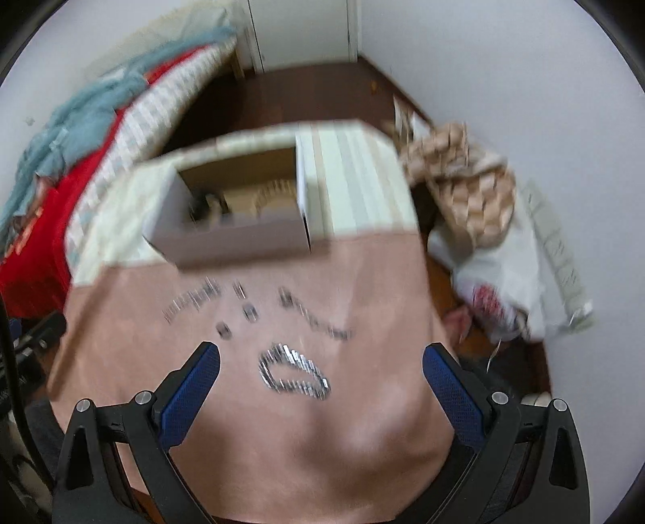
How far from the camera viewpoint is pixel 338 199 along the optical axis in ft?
1.009

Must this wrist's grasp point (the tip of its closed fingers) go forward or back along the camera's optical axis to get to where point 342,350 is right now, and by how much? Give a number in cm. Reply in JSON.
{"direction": "forward", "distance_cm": 10.2}

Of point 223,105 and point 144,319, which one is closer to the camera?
point 144,319

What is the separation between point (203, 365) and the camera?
89 millimetres

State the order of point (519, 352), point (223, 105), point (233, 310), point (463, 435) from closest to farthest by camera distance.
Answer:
point (463, 435), point (233, 310), point (519, 352), point (223, 105)

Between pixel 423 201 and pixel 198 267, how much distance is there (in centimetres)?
63.5

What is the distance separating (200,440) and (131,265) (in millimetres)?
260

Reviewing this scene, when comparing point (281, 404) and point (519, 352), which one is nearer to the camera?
point (281, 404)

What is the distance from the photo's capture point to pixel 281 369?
0.741 feet

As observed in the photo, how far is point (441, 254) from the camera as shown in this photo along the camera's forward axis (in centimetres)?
68.2

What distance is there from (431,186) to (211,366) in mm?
636

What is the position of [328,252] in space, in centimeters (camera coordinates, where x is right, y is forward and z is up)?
(0.9, 27.6, 2.3)

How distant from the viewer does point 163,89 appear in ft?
1.968

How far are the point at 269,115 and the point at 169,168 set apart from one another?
109.9 centimetres

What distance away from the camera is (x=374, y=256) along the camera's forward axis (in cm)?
27.0

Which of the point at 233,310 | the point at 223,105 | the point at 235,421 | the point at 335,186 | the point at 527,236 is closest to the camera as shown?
the point at 235,421

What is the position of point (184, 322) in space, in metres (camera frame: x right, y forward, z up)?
(-0.157, 0.252, -0.056)

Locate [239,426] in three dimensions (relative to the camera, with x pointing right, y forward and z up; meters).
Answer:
(-0.080, 0.202, -0.151)

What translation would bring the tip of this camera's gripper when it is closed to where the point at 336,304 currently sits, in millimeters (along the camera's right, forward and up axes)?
(15, 121, 5)

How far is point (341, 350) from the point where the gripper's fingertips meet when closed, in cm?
11.0

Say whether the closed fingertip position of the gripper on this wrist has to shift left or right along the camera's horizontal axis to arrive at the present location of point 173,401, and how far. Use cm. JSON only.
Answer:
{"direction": "left", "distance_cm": 5.0}

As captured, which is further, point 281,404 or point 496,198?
point 496,198

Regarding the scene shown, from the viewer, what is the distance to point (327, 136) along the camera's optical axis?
0.363m

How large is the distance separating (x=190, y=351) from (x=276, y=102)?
1.558 meters

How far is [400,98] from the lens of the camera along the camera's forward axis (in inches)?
46.70

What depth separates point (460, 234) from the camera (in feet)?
1.725

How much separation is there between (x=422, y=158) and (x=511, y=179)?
0.264 m
